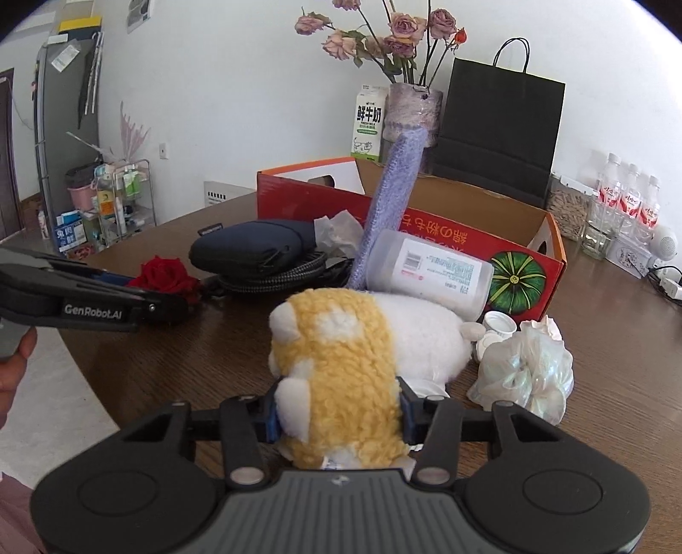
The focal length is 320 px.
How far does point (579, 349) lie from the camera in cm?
23.6

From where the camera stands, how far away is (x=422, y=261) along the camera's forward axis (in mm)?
203

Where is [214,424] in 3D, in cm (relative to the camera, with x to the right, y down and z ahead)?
(-3.8, 3.4, 8.4)

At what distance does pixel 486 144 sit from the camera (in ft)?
1.815

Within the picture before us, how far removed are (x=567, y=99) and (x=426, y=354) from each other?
2.507 ft

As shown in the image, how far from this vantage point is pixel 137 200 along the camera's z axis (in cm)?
151.9

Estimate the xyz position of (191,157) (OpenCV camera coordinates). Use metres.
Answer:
(-0.682, -0.679, 1.206)

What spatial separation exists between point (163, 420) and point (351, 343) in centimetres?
7.6

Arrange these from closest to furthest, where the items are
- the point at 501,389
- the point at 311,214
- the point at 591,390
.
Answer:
1. the point at 501,389
2. the point at 591,390
3. the point at 311,214

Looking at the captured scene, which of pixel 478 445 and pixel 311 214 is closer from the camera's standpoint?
pixel 478 445

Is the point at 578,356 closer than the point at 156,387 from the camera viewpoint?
No

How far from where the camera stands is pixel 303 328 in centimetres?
13.1

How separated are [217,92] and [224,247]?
1190 mm

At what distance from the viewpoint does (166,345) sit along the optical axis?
0.659 feet

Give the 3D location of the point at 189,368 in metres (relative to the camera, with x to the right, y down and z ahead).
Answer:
(-0.099, 0.039, 0.187)

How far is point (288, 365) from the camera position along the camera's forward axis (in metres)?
0.127

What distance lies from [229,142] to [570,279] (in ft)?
3.906

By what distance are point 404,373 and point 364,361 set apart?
25 millimetres

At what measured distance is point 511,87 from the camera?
18.39 inches

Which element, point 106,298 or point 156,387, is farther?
point 156,387

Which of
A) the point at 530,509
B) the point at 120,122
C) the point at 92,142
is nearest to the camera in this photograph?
the point at 530,509

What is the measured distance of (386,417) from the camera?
0.107 meters

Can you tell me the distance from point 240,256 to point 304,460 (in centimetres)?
14.1
